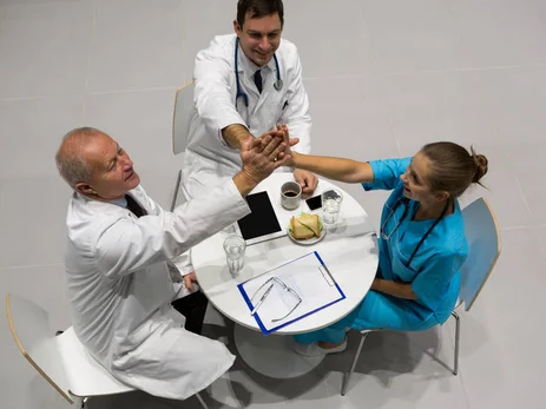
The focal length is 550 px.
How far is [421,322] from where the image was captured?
88.5 inches

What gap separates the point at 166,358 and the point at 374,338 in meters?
1.11

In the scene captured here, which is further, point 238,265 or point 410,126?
point 410,126

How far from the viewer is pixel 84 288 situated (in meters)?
1.97

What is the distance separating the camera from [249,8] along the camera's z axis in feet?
7.44

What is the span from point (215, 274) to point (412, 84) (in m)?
2.36

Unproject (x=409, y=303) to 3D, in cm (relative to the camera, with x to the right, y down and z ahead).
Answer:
(56, 40, 225)

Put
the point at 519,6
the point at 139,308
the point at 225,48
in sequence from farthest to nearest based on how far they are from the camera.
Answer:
the point at 519,6 > the point at 225,48 > the point at 139,308

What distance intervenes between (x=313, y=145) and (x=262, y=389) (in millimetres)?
1577

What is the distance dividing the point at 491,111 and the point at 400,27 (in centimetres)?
99

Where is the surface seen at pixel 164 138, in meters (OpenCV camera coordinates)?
(-0.70, -0.42, 3.54)

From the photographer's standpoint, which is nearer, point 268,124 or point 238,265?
point 238,265

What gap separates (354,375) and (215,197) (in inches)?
49.5

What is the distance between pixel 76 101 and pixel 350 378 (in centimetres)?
252

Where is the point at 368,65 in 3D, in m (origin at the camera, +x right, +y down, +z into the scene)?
(0.68, -0.99, 3.94)

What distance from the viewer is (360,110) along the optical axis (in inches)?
145

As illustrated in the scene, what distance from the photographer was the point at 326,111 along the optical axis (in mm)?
3684

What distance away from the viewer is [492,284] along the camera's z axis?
9.60ft

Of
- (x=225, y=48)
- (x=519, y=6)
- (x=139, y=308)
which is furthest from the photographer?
(x=519, y=6)

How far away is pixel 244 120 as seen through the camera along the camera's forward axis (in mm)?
2634

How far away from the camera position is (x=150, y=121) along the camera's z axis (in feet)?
11.9

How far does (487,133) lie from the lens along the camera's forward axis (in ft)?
11.7
